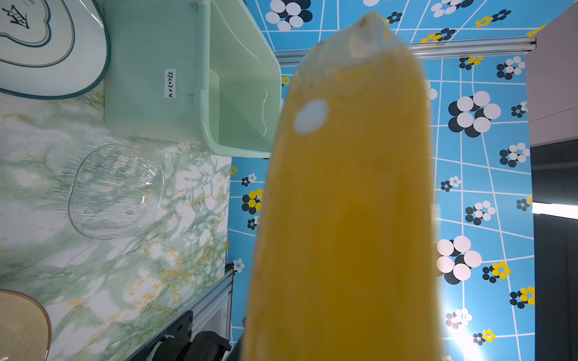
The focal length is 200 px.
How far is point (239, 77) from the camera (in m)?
0.57
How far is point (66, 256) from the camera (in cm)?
27.9
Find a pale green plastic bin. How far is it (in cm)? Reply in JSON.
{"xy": [201, 38], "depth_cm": 25.6}
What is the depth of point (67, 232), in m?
0.28
